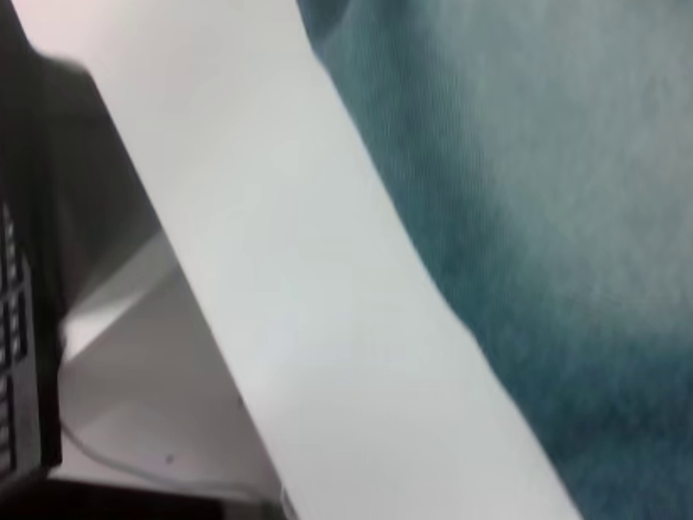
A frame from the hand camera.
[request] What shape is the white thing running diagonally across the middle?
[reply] A long, broad strip
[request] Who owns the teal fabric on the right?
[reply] The photo can't show who owns the teal fabric.
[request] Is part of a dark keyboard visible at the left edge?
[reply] Yes, part of one.
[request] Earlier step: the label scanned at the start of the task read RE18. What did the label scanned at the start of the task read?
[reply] RE18
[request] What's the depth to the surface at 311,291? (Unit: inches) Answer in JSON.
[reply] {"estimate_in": 14.0}
